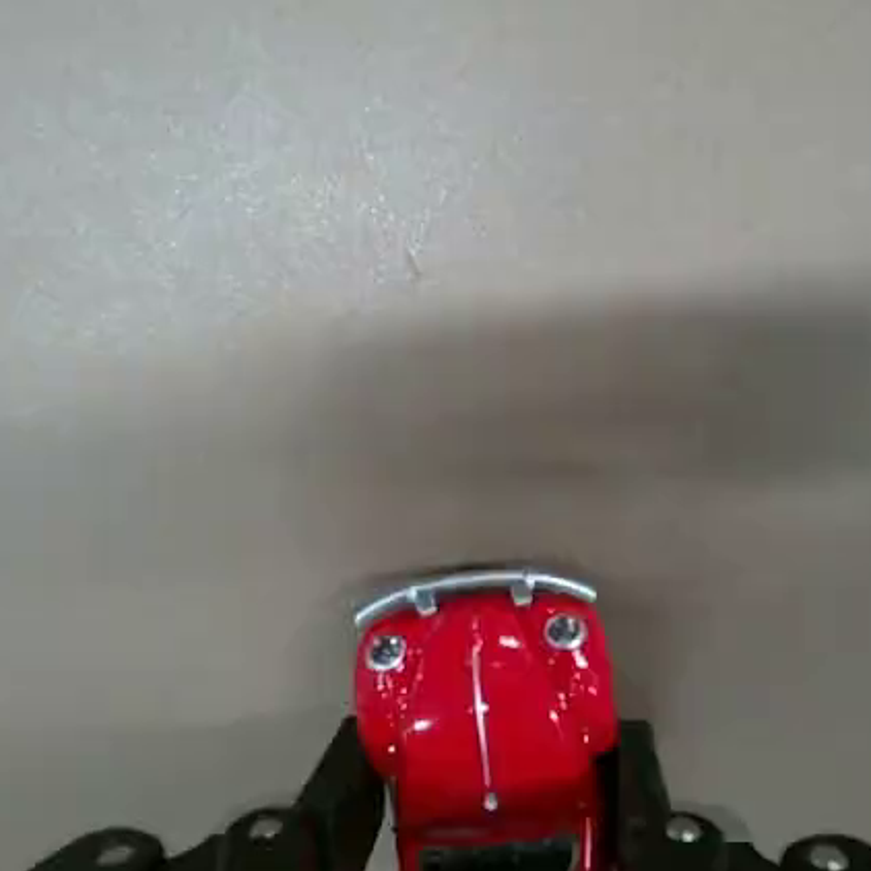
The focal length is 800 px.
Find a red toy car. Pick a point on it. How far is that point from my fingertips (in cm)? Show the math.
Where the fingertips would meet: pixel (499, 758), depth: about 15.6 cm
Red toy car: pixel (486, 713), depth: about 12.5 cm
Ahead = object depth - fingertip depth = 12.5 - 15.6 = -3.1 cm
Right of the fingertips: about -0.1 cm
Down from the fingertips: about -1.7 cm
Total distance = sqrt(ahead^2 + right^2 + down^2) = sqrt((-3.1)^2 + (-0.1)^2 + (-1.7)^2) = 3.5 cm
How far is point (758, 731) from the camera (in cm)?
15.6
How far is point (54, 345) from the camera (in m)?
0.142
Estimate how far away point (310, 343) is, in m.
0.141
